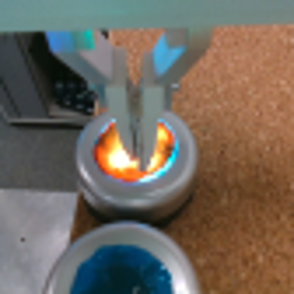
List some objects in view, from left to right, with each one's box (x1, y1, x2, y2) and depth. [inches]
gray metal plate: [0, 189, 77, 294]; 25.3 in
silver round container: [42, 224, 200, 294]; 6.1 in
silver round container: [77, 112, 196, 220]; 7.1 in

